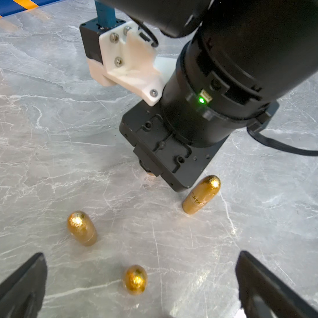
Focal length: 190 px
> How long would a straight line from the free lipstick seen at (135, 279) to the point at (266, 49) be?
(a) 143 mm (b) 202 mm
(a) 143 mm
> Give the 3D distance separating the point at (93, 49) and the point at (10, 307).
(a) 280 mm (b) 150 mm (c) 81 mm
(b) 150 mm
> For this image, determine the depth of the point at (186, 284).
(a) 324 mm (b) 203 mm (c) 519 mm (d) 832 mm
(b) 203 mm
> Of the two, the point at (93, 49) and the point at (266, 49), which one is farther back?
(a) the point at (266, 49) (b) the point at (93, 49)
(b) the point at (93, 49)
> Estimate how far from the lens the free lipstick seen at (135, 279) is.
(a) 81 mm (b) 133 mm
(b) 133 mm
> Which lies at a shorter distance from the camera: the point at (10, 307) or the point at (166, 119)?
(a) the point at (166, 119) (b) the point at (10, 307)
(b) the point at (10, 307)
